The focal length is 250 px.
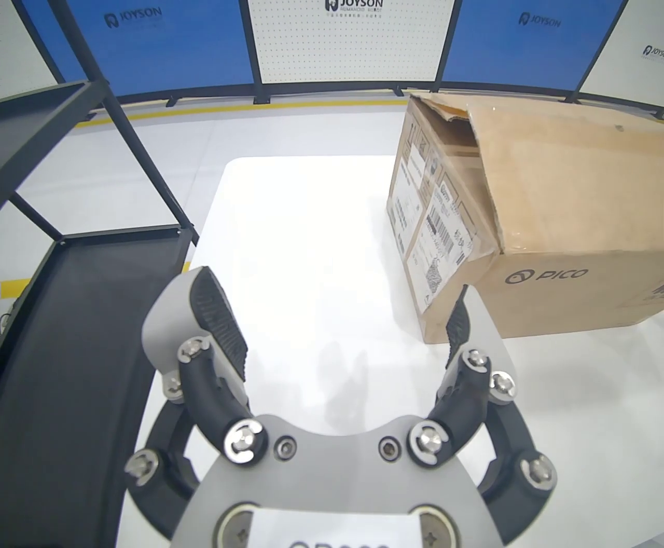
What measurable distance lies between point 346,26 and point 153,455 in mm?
2411

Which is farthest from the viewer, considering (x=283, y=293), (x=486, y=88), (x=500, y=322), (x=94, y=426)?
(x=486, y=88)

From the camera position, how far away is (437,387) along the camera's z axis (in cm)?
25.3

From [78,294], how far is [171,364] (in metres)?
0.691

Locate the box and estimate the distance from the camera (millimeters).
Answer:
(540,218), 153 millimeters

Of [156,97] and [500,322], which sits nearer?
[500,322]

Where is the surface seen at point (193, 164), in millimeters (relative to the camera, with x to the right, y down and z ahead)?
(-872, -661, 1454)

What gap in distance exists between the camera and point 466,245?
0.182 m

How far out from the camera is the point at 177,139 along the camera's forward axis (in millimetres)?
1617

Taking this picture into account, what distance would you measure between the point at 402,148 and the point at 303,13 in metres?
2.073

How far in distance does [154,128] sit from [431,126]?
222.5 cm

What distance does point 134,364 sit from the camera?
1.443ft

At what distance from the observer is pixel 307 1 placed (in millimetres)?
1519

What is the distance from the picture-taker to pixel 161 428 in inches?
2.77

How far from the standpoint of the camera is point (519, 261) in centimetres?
15.2

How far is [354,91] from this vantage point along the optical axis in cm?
204.7

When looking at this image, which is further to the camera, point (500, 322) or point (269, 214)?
point (269, 214)

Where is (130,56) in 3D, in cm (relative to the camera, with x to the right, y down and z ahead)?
(-146.6, -153.1, 157.9)
